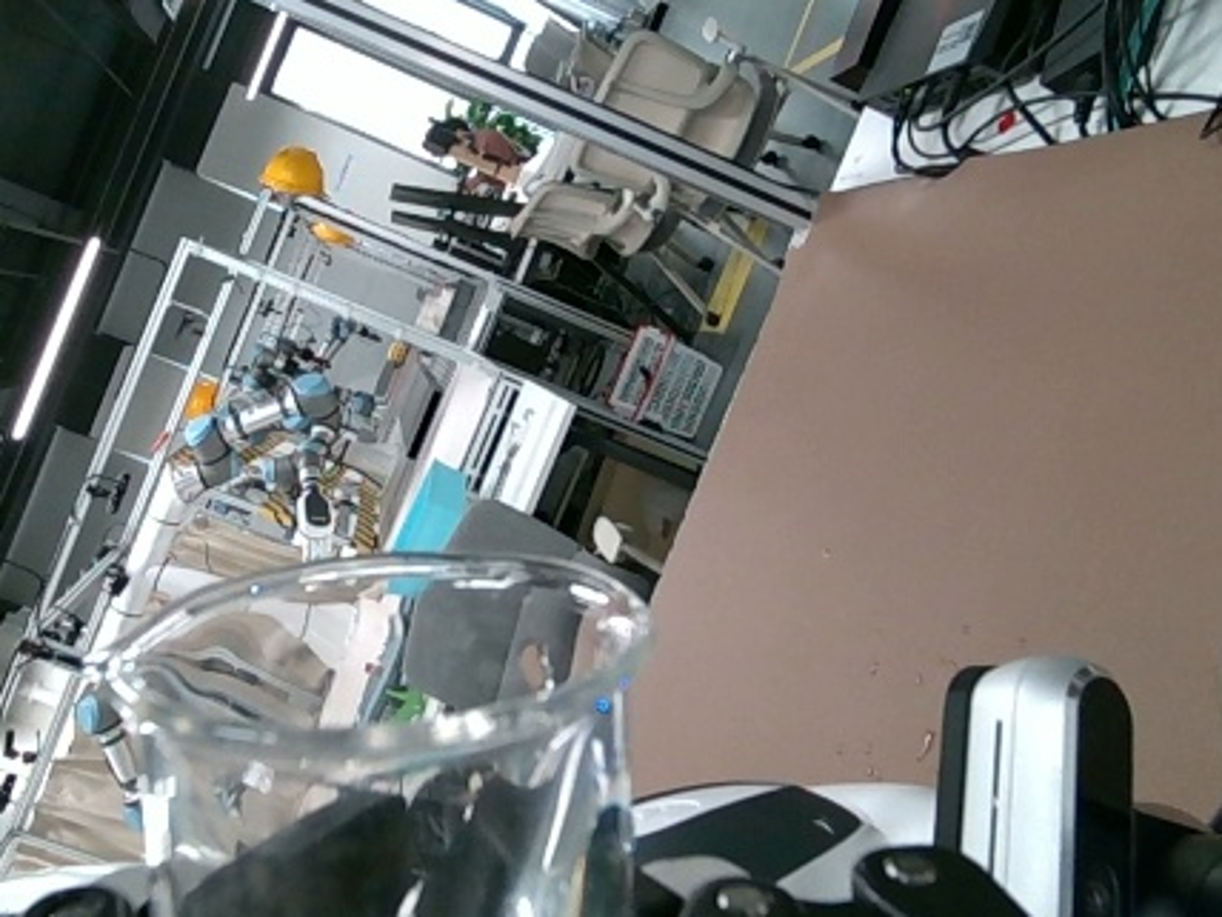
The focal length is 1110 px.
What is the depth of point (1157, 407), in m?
0.67
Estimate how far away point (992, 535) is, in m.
0.78
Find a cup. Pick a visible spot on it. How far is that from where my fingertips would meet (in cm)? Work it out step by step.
Where the fingertips would meet: at (436, 792), depth ≈ 16.4 cm
Cup: at (384, 778), depth ≈ 9.1 cm
Ahead = object depth - fingertip depth = 9.1 - 16.4 = -7.3 cm
Right of the fingertips ≈ 0.0 cm
Down from the fingertips ≈ -2.8 cm
Distance = sqrt(ahead^2 + right^2 + down^2) = sqrt((-7.3)^2 + 0.0^2 + (-2.8)^2) = 7.8 cm
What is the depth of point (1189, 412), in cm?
64.5
